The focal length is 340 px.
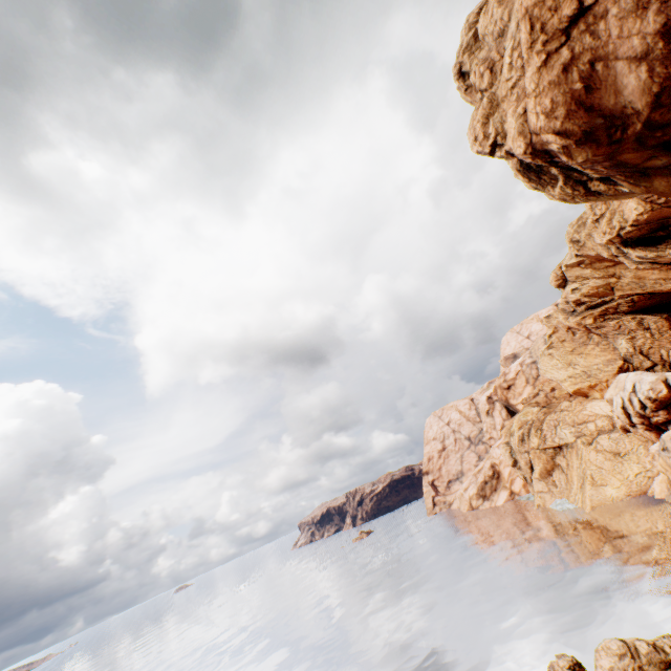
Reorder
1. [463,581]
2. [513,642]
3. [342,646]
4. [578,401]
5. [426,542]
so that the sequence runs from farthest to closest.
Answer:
[426,542]
[578,401]
[463,581]
[342,646]
[513,642]

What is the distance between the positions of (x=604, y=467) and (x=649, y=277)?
27.6 metres

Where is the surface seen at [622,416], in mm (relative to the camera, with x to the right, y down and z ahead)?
(39823, 11284, 46594)

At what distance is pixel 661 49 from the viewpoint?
10.7m

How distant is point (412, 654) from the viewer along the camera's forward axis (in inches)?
1225

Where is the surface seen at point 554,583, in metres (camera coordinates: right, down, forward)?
(21.01, 23.83, 32.25)

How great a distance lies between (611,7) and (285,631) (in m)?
74.5

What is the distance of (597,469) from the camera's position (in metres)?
49.4

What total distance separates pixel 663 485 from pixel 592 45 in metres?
50.6

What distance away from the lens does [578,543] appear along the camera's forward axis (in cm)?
3828

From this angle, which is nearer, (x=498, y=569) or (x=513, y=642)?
(x=513, y=642)

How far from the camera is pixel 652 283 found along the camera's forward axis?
4088cm

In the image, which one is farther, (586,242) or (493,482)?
(493,482)

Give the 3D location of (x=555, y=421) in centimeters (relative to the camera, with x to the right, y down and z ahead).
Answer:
(4012, 1580, 6128)

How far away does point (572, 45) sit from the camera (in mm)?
12477

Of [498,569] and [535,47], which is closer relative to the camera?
[535,47]

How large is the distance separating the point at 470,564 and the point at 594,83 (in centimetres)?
5430

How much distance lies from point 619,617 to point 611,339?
39.4 meters

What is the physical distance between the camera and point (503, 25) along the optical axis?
16.8 m

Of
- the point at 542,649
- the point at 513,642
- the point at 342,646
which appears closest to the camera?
the point at 542,649

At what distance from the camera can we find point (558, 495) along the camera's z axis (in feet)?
184

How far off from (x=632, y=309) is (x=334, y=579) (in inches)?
2975

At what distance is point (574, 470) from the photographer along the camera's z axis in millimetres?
53750
